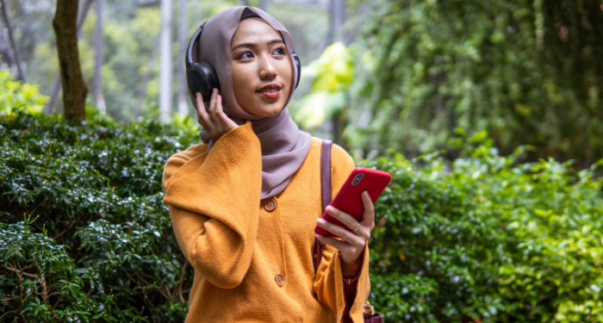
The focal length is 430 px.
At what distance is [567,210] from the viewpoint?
125 inches

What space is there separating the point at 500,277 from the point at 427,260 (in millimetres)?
550

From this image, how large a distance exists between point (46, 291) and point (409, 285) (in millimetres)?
1772

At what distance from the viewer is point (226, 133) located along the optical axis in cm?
127

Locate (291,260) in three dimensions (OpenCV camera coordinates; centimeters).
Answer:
(-3, 31, 135)

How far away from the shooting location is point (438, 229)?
269cm

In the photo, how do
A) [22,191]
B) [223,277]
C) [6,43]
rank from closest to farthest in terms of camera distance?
1. [223,277]
2. [22,191]
3. [6,43]

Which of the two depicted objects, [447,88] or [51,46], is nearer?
[447,88]

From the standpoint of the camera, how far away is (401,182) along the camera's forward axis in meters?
2.78

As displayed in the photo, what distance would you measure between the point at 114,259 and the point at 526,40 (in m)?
5.69

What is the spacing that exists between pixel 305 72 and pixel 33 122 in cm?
914

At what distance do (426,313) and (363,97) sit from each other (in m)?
6.11

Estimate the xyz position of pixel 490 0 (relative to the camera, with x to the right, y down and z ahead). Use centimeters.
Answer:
(255, -217, 583)

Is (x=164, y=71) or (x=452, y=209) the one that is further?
(x=164, y=71)

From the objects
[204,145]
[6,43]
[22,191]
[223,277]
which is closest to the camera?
[223,277]

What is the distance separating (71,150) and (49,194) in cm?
57

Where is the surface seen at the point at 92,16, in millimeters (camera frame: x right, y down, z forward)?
(-10604, -7346, 21969)

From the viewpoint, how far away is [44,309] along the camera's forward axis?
1.51 m

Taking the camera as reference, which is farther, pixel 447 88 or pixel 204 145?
pixel 447 88

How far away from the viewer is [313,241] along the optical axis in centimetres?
138

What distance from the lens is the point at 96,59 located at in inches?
530

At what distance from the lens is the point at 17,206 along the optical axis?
2.01 meters

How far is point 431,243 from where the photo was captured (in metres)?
2.79
